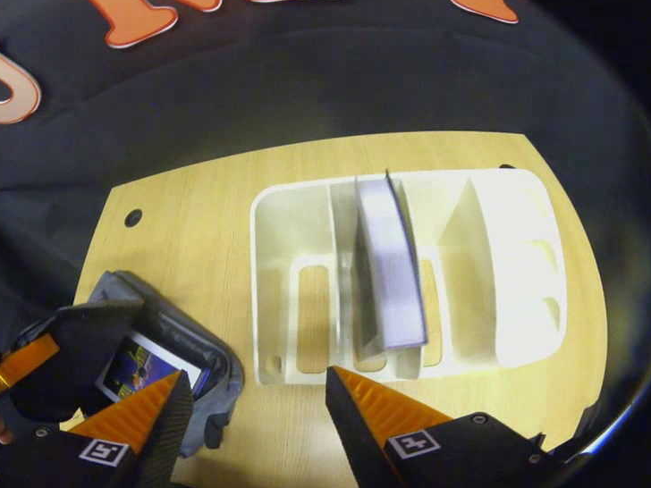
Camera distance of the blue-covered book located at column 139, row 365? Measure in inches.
The blue-covered book located at column 139, row 365 is at a depth of 14.0 inches.
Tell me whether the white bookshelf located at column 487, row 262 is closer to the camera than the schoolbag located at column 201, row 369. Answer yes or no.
Yes.
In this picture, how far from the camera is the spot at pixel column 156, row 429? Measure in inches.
The spot at pixel column 156, row 429 appears at a camera distance of 2.8 inches.
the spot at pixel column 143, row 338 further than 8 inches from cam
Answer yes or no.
Yes.
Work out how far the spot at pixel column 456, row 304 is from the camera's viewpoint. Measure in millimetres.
Measured from the camera, the spot at pixel column 456, row 304 is 365 millimetres away.
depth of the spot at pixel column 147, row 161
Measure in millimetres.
The distance from the camera to the spot at pixel column 147, row 161 is 548 millimetres.
